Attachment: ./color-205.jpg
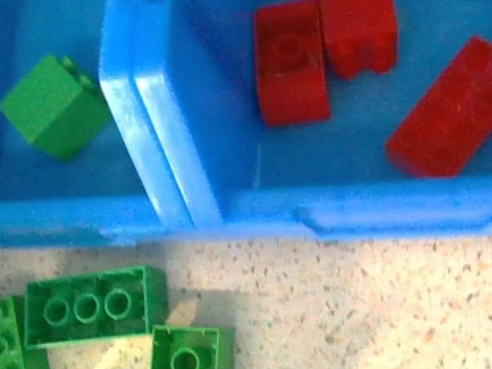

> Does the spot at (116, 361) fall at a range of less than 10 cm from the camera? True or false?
false
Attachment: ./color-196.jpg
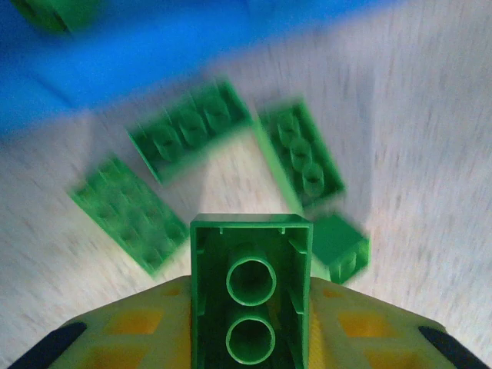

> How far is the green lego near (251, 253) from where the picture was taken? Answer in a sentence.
It's 8.0 cm away.
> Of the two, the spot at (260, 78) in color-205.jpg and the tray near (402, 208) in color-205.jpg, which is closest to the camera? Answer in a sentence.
That's the tray near (402, 208) in color-205.jpg.
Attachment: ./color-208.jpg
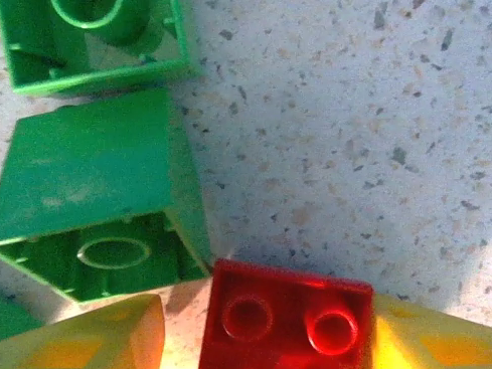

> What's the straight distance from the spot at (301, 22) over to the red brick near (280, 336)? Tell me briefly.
Close to 6.7 cm.
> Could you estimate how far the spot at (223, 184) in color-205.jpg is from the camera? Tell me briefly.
20.0 cm, roughly.
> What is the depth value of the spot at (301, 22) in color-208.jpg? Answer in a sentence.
I'd estimate 8.7 cm.
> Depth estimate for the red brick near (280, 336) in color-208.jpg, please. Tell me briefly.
Approximately 7.9 cm.
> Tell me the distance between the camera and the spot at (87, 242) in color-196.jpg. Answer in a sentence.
That's 16.8 cm.
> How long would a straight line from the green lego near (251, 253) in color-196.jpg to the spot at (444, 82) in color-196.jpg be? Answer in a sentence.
It's about 22.9 cm.
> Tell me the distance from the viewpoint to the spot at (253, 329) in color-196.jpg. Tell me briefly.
8.8 cm or so.
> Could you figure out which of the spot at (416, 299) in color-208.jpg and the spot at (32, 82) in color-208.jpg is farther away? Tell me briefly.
The spot at (416, 299) in color-208.jpg.
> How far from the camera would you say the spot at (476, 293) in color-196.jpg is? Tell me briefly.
Estimated at 20.4 cm.
